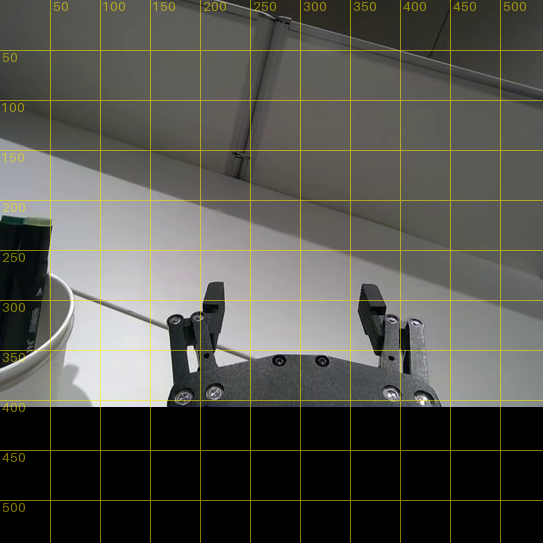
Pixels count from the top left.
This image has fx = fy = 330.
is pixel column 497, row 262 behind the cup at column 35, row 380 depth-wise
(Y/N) Y
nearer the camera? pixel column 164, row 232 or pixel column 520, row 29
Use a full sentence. From the camera's viewpoint, the closer of pixel column 164, row 232 and pixel column 520, row 29 is pixel column 164, row 232.
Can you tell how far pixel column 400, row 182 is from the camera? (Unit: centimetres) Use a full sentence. Along the camera's viewing axis, pixel column 400, row 182 is 78.9 centimeters out.
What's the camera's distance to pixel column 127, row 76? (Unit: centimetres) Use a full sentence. Pixel column 127, row 76 appears at a camera distance of 80.1 centimeters.
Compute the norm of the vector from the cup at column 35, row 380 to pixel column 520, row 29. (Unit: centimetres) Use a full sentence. The vector from the cup at column 35, row 380 to pixel column 520, row 29 has a length of 258.5 centimeters.
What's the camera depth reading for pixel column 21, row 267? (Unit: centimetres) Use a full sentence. The distance between the lens and pixel column 21, row 267 is 21.1 centimeters.
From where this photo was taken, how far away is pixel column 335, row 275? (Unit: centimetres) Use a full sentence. The distance from the camera to pixel column 335, row 275 is 56.6 centimeters.
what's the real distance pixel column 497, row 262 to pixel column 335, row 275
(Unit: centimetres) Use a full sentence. The distance separating pixel column 497, row 262 and pixel column 335, row 275 is roughly 51.2 centimeters.
